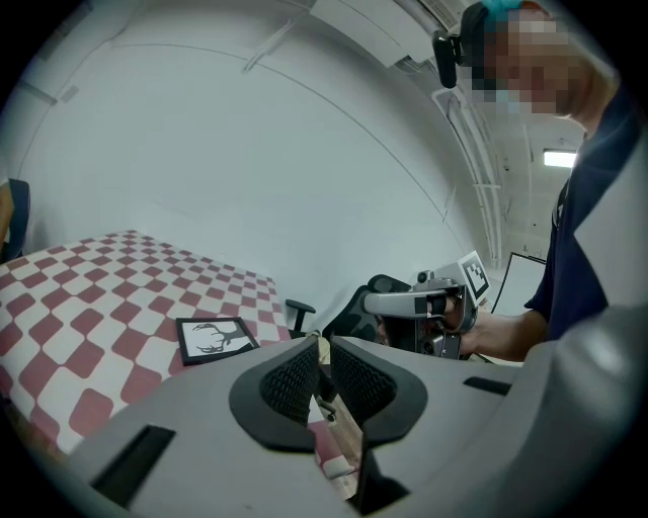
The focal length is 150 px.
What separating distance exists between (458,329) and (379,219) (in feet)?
4.013

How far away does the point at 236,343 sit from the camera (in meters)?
0.348

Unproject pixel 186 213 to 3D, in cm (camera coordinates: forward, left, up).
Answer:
(69.7, 79.7, 27.0)

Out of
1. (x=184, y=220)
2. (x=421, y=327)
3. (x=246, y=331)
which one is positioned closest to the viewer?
(x=421, y=327)

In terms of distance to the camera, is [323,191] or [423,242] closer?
[323,191]

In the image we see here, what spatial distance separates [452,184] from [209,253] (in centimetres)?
272.8

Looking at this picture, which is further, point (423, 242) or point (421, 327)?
point (423, 242)

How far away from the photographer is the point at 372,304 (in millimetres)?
174

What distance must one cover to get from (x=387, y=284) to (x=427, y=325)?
0.933 m

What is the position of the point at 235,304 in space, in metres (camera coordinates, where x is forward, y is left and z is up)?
(0.535, 0.342, -0.171)

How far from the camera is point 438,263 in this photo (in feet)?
6.042

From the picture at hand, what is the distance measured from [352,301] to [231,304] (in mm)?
860

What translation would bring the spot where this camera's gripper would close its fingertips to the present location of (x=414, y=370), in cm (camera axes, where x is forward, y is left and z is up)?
(-6.1, -2.9, 0.8)

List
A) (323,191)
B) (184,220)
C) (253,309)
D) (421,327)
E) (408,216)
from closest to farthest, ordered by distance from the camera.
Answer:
(421,327)
(253,309)
(184,220)
(323,191)
(408,216)

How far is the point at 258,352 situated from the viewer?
78 mm

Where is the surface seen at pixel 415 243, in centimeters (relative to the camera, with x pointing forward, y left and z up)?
(151.9, -100.7, 18.4)

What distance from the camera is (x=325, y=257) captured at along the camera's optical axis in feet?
3.724

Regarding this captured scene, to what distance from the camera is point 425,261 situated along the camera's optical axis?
168.8 cm

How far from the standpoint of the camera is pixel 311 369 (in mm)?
92

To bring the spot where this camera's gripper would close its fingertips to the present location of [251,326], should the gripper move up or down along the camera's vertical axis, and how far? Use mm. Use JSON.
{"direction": "down", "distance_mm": 168}

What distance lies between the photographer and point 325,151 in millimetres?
927

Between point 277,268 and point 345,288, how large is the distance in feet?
1.971

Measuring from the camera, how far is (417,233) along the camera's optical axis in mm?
1493

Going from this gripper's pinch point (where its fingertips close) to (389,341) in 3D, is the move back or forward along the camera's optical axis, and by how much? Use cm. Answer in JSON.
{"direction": "forward", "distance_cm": 9.1}

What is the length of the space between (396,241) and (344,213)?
639mm

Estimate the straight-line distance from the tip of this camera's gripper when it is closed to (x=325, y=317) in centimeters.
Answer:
124.9

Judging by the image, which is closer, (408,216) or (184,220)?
(184,220)
